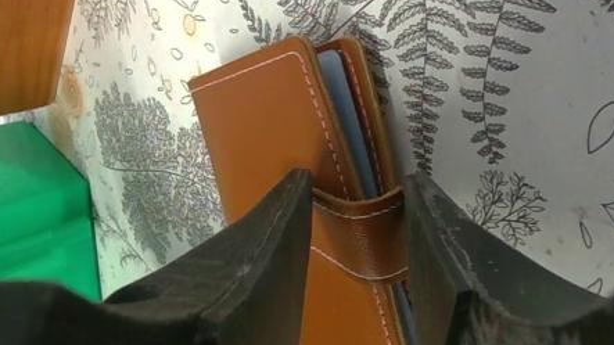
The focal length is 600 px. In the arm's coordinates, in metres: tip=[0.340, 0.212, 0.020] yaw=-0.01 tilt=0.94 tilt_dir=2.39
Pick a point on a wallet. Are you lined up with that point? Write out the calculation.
Wallet: at (283, 125)
Where the gripper would land if lowered straight down: (359, 184)
Error right in the image ≈ -0.027 m
Error up in the image ≈ 0.010 m
Image right, in the arm's axes = (cos(yaw), sin(yaw)) = (cos(-0.01), sin(-0.01)) = (1.000, -0.010)
Image up, in the arm's axes = (-sin(yaw), cos(yaw)) = (0.010, 1.000)
Move = error right · image right + error up · image up = -0.027 · (1.000, -0.010) + 0.010 · (0.010, 1.000) = (-0.027, 0.010) m
New position = tip + move = (0.340, 0.212) + (-0.027, 0.010) = (0.313, 0.222) m
Distance to move = √((-0.027)² + 0.010²) = 0.029 m
Lined up (within 0.02 m)? 0.029 ≥ 0.02, so no
